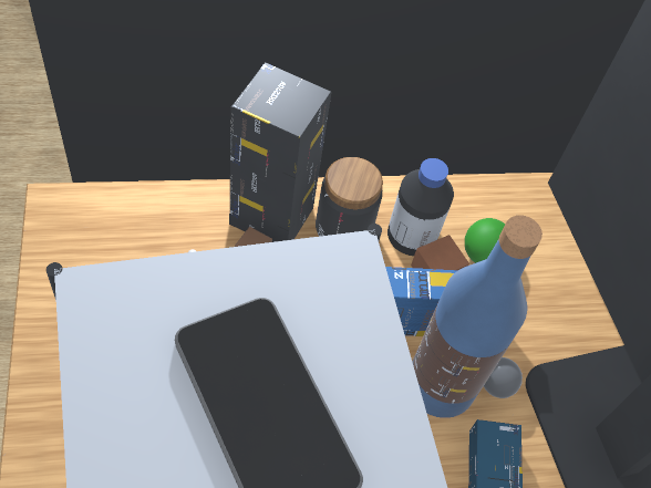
Q1. Which is at a greater distance from the camera, the bottle at x=475, y=322 or the jar at x=349, y=197?
A1. jar

Q2. Range to the phone at x=267, y=412 (millimetres)? No need to be exact.
A2. 566

Q3. Please compare the spot at pixel x=224, y=168 and the spot at pixel x=281, y=75 and say which is nearer to the camera.
A3. spot at pixel x=281, y=75

Q4. The spot at pixel x=161, y=120 or the spot at pixel x=486, y=458, farther from camera?
A4. spot at pixel x=161, y=120

Q5. please estimate depth for the spot at pixel x=401, y=445
[millimetres] No need to be exact.
A5. 571

